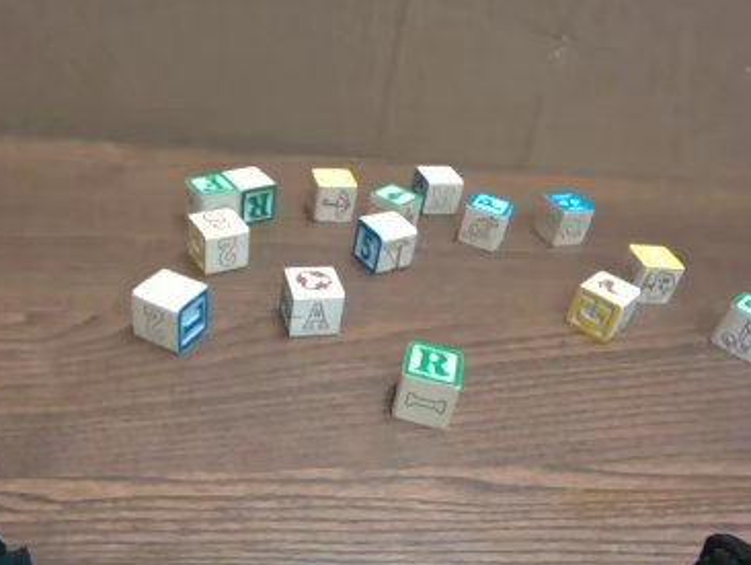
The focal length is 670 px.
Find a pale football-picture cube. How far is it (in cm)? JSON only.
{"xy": [171, 296], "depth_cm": 35.7}
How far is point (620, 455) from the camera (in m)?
0.350
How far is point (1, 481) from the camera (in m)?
0.286
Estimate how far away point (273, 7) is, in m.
0.540
